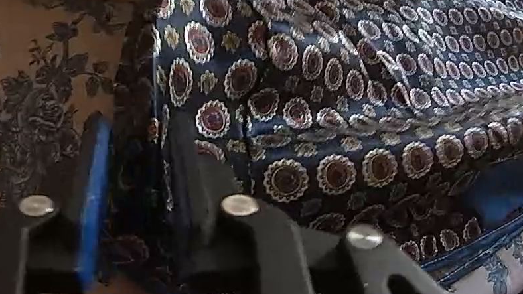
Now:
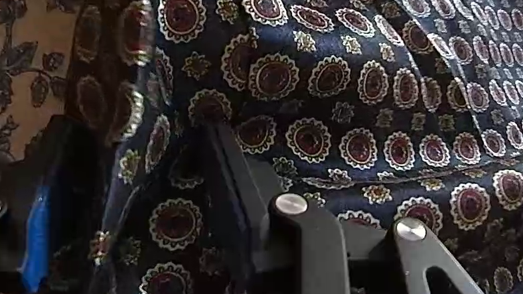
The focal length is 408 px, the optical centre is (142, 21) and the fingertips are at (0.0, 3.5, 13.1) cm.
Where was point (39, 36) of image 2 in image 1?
[88, 49]
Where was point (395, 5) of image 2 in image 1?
[352, 27]
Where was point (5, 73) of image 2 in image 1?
[66, 75]
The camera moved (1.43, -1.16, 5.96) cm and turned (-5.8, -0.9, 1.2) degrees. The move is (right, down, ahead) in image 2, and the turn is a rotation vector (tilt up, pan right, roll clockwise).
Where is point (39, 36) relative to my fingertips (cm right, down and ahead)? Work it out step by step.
Match in image 1: (88, 49)
Lens distortion: small
Corrected for the turn = (88, 49) rotated by (5.8, 0.9, -1.2) degrees = (95, 9)
Shift in x = 95 - 39 = 56 px
Pixels from centre = 95 - 142 = -47 px
Depth = (focal length * move right - pixels from centre * move ahead) / shift = (408 * 1.43 - (-47) * 5.96) / 56 = (583.44 - (-280.12)) / 56 = 863.56 / 56 = 15.4 cm
Right of the camera = (x - centre x) * depth / focal length = (39 - 142) * 15.4 / 408 = -3.9 cm
Down from the camera = (y - centre y) * depth / focal length = (36 - 21) * 15.4 / 408 = 0.6 cm
Offset = (right, down, depth) - fingertips = (-3.9, 0.6, 15.4) - (0.0, 3.5, 13.1) = (-3.9, -2.9, 2.3) cm
Would closing now pinch that exact spot? no
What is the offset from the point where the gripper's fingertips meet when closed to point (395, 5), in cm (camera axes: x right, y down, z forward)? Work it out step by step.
Match in image 1: (352, 27)
Lens distortion: too large to triangulate
Depth by eye ~ 14.7 cm
Right of the camera ~ 10.6 cm
Down from the camera ~ -0.7 cm
Offset = (right, down, depth) - fingertips = (10.6, -0.7, 14.7) - (0.0, 3.5, 13.1) = (10.6, -4.2, 1.6) cm
Would closing now pinch that exact spot? no
